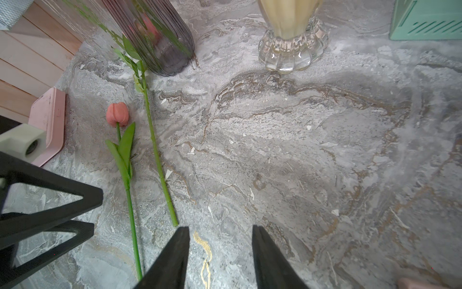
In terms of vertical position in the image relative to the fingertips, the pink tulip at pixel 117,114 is further up.
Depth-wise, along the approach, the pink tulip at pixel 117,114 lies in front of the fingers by 21.8 cm.
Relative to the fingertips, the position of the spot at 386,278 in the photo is lower.
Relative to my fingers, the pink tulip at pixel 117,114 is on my left.
